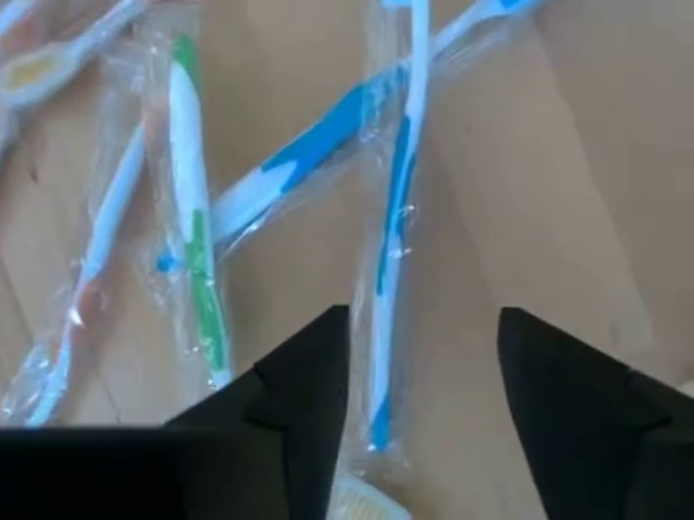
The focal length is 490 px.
Aiming the tool tip at the wrapped blue toothbrush at (x=398, y=203) without moving forward requires 0.6 cm left and 1.0 cm up.
The z-distance from the camera to the wrapped blue toothbrush at (x=398, y=203) is 16.8 cm.
